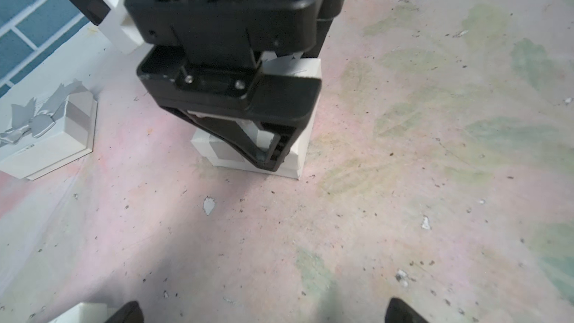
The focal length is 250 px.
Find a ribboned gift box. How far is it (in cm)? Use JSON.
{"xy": [49, 136], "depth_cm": 21.4}
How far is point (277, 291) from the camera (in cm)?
13.8
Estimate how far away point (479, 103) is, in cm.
15.8
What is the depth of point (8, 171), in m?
0.22
